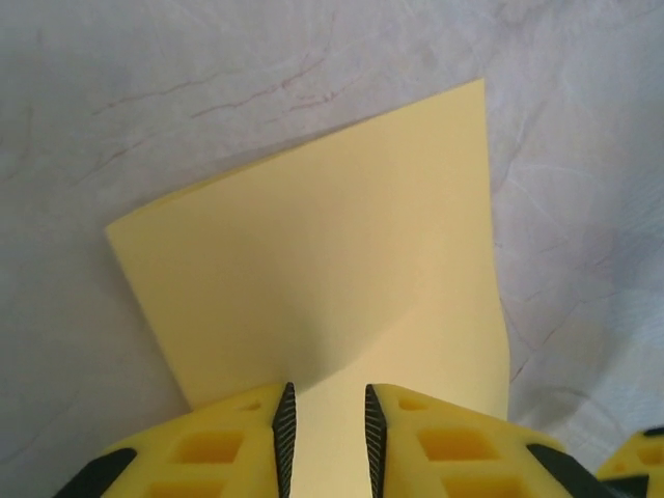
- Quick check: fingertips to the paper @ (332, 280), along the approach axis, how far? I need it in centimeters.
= 1.4
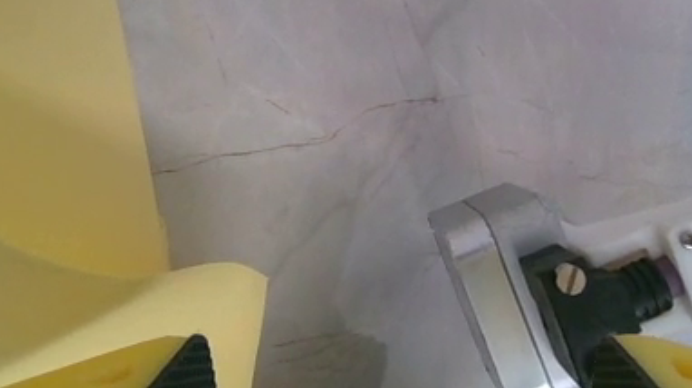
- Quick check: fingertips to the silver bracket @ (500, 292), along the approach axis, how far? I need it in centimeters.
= 4.0
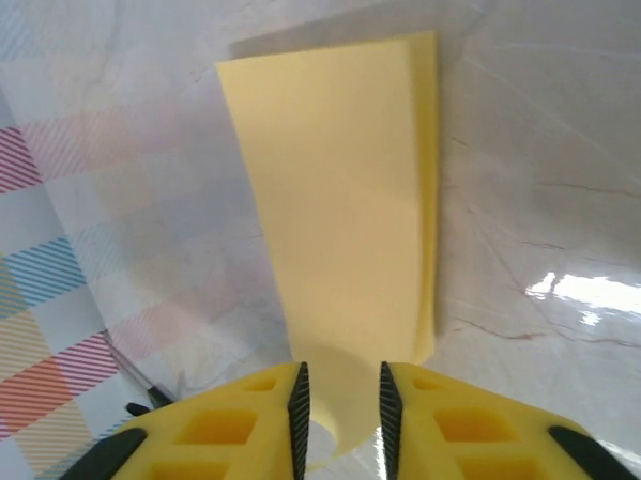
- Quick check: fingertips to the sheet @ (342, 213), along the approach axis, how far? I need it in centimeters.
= 7.3
